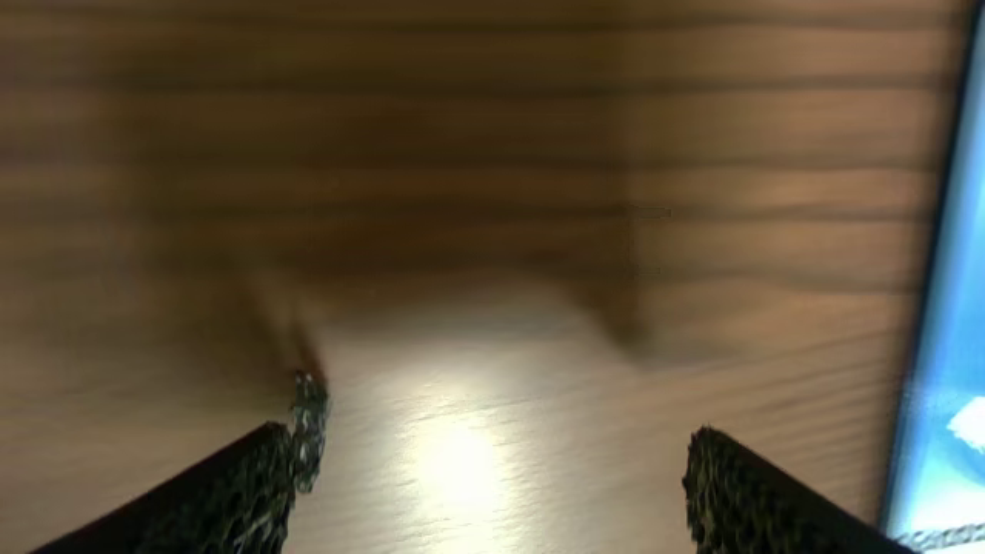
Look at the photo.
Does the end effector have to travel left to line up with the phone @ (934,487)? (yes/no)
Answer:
No
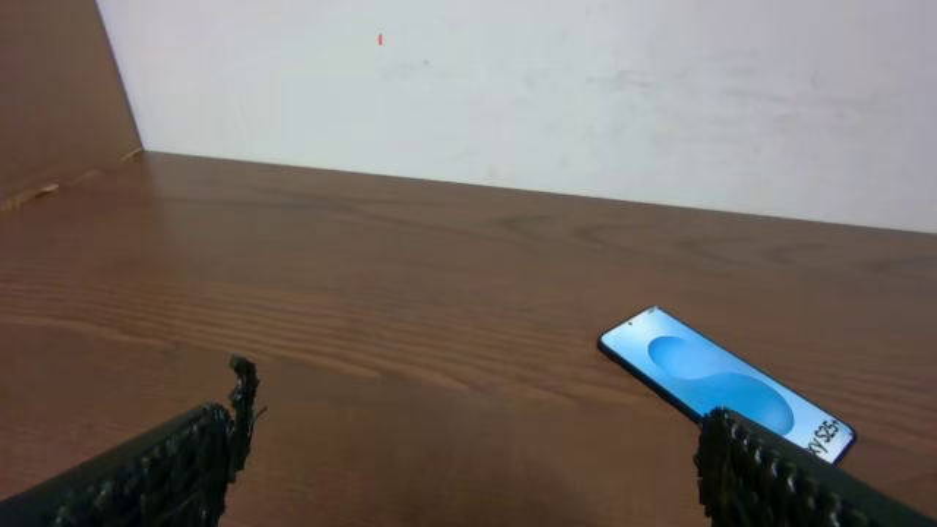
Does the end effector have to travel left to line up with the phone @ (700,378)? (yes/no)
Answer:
No
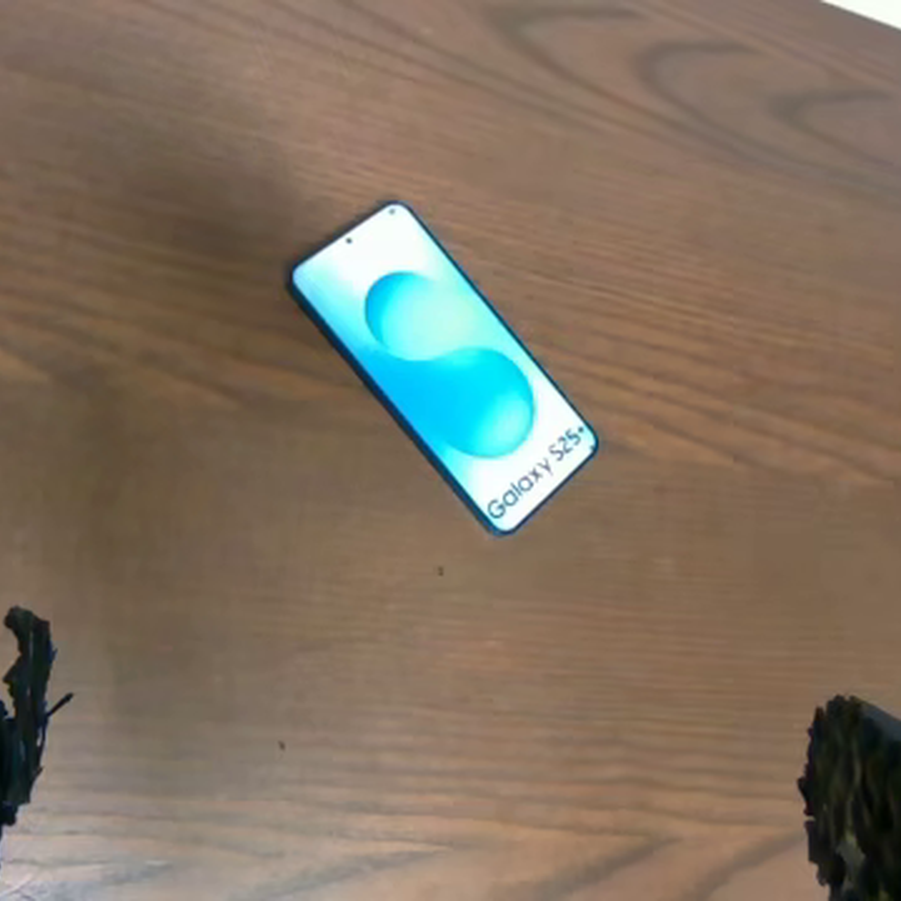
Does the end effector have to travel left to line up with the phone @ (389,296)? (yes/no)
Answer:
Yes
